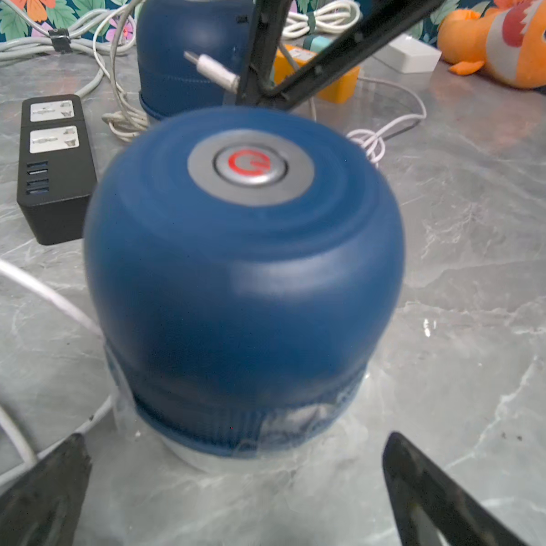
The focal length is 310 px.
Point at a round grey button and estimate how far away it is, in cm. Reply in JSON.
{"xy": [248, 164], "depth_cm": 7.1}
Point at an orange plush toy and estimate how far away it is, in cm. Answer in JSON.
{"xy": [530, 40], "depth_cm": 41.6}
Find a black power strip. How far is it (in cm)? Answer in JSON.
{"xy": [57, 167], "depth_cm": 21.5}
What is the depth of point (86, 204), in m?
0.20
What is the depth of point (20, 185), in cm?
19.9
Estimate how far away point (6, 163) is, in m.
0.27
